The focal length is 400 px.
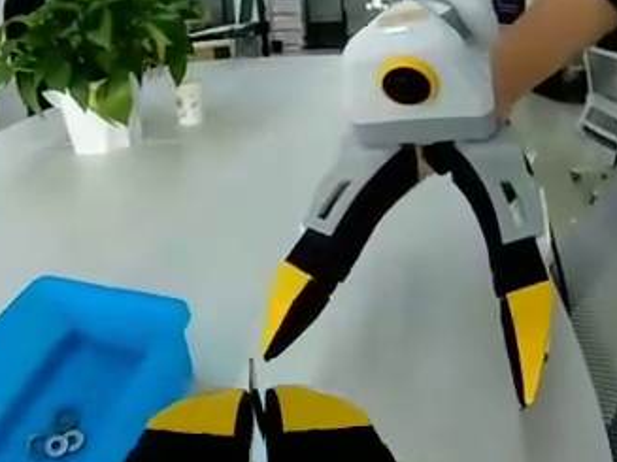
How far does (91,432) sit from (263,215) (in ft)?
0.883

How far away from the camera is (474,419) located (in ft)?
0.647

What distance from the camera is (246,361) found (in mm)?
243

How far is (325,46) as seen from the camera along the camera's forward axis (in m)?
5.367

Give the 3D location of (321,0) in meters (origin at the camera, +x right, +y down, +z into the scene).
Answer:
(0.278, -3.273, 5.037)

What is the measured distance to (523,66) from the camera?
225 millimetres

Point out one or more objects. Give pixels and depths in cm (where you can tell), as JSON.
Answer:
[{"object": "potted plant", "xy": [93, 59], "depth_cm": 47.1}, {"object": "tweezers", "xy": [251, 440]}]

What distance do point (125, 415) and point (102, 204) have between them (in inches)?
13.75

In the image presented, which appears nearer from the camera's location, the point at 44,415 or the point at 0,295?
the point at 44,415

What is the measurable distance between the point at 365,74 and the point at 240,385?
184 mm

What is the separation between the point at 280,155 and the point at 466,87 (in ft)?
1.342

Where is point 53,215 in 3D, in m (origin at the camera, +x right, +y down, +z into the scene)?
(-0.309, -0.016, 0.416)

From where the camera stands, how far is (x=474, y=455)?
0.177 m

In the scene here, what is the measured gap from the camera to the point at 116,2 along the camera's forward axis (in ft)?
1.440

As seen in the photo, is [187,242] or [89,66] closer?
[187,242]

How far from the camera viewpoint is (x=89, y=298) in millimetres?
225

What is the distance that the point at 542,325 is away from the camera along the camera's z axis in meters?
0.138

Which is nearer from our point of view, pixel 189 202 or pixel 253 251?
pixel 253 251
